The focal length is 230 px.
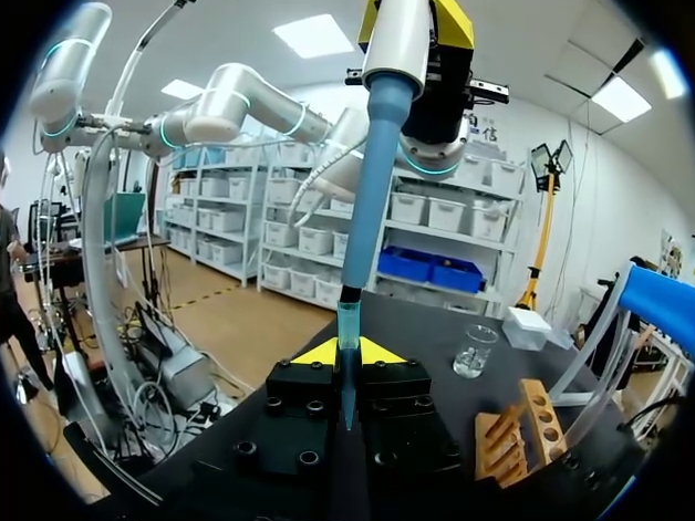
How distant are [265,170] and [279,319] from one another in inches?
64.72

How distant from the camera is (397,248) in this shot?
2306mm

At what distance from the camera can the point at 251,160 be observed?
7.398 feet

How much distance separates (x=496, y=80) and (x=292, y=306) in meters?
3.16

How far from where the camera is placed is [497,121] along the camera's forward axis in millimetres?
1744

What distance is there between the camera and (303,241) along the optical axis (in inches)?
84.79

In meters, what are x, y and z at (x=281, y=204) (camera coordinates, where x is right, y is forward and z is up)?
(-0.621, 2.099, 0.530)

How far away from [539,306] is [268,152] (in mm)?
3392

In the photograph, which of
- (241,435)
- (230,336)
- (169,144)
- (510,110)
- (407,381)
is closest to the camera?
(407,381)

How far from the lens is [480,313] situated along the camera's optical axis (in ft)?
6.63

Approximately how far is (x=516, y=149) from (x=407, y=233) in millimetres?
1521

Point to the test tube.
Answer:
(346, 325)

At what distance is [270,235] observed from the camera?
2.24 metres

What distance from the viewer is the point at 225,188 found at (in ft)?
8.91

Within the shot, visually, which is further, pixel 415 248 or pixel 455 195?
pixel 415 248

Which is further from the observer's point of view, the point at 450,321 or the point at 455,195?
the point at 455,195

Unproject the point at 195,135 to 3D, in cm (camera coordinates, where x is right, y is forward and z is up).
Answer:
(-33.4, 37.6, 27.0)

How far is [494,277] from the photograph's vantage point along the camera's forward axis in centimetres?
201.6
